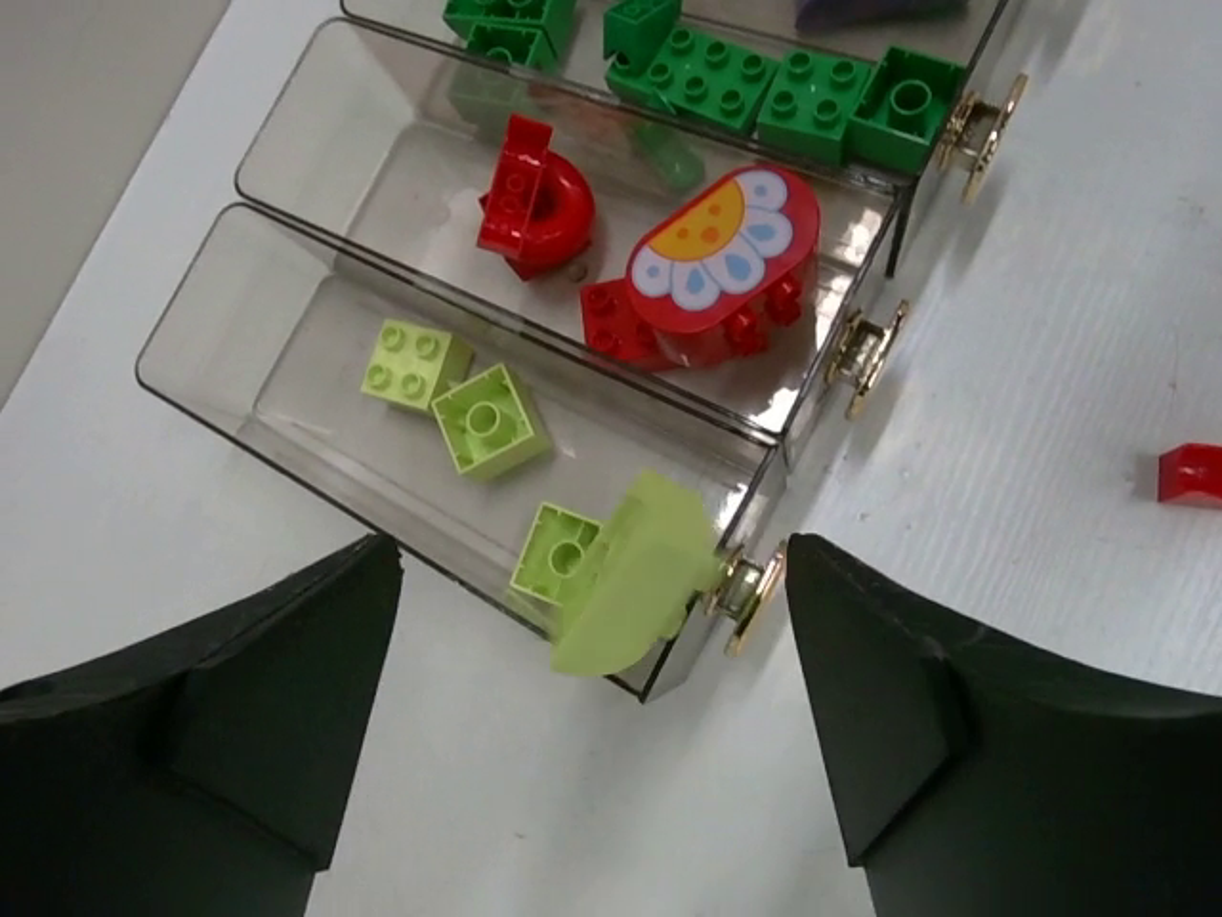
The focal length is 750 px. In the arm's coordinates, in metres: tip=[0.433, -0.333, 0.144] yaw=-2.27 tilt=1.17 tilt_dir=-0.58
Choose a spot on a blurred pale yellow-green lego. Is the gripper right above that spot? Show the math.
Blurred pale yellow-green lego: at (640, 570)
Where the gripper would land: (620, 566)
Gap right in the picture ≈ 0.004 m
Gap up in the picture ≈ 0.000 m
Picture right, in the arm's axes = (cos(yaw), sin(yaw)) = (cos(-2.27), sin(-2.27)) = (-0.644, -0.765)
Picture up, in the arm's axes = (-sin(yaw), cos(yaw)) = (0.765, -0.644)
Move = gap right × picture right + gap up × picture up = 0.004 × (-0.644, -0.765) + 0.000 × (0.765, -0.644) = (-0.003, -0.003) m
Goal = tip + move = (0.433, -0.333) + (-0.003, -0.003) = (0.430, -0.336) m
Length of the move = √((-0.003)² + (-0.003)²) = 0.004 m
Lined up (within 0.02 m)? 0.004 < 0.02, so yes
